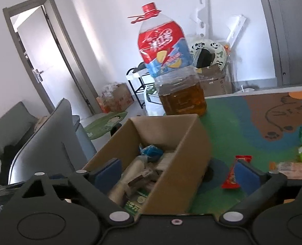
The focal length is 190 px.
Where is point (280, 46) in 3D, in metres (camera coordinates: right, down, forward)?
(1.172, -0.706, 1.398)

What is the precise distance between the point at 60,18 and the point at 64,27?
0.486 ft

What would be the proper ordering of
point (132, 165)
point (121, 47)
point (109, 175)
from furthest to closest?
point (121, 47), point (132, 165), point (109, 175)

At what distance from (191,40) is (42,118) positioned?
169.9 centimetres

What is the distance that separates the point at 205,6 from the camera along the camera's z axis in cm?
147.7

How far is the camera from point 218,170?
315 mm

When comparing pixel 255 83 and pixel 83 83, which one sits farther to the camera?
pixel 83 83

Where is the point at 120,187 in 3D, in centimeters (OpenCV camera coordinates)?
(-5.4, 11.1, 31.5)

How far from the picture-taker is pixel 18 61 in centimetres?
185.0

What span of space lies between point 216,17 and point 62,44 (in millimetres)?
2145

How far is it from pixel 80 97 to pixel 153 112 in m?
1.487

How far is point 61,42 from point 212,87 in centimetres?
220.1

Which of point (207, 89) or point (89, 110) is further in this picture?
point (89, 110)

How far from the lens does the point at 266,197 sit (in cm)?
6.2

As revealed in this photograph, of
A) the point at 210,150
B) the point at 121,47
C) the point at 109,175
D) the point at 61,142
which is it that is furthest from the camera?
the point at 121,47

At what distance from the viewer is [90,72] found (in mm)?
2721

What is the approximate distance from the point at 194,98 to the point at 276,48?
156.2 cm

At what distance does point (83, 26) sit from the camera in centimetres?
238.4

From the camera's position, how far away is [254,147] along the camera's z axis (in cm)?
31.8

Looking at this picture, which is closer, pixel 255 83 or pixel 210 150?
pixel 210 150

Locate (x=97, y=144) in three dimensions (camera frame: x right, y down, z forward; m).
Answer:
(-0.625, 0.256, 2.164)

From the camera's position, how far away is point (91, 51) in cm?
261.0

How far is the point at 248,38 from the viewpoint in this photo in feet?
4.983
